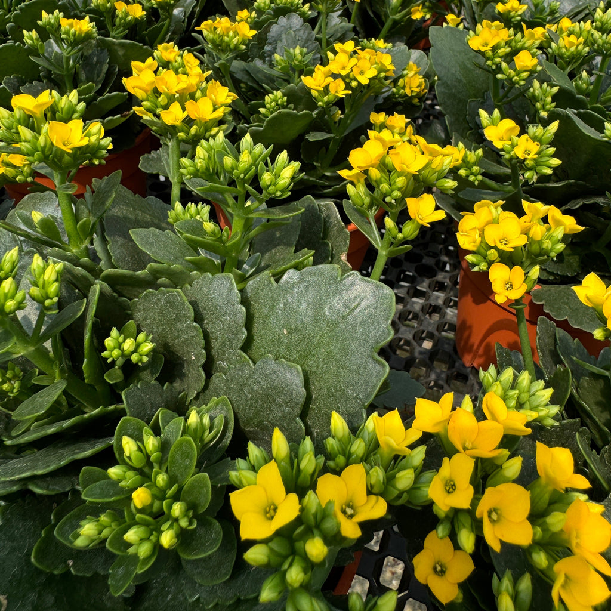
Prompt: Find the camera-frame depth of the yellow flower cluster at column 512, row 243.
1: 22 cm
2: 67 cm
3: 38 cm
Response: 3

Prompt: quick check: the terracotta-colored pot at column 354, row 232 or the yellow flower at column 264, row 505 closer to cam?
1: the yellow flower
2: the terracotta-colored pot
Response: 1

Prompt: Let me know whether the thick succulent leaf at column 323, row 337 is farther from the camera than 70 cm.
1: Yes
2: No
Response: 2

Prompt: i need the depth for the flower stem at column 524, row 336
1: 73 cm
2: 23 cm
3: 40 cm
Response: 3

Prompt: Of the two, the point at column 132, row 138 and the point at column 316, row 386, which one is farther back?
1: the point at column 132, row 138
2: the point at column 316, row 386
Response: 1

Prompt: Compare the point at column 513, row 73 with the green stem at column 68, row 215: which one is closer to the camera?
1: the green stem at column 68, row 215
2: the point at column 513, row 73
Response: 1

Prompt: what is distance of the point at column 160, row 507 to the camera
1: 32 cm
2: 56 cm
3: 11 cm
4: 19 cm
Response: 1

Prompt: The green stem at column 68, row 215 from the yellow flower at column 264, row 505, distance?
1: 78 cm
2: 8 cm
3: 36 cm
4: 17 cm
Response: 4

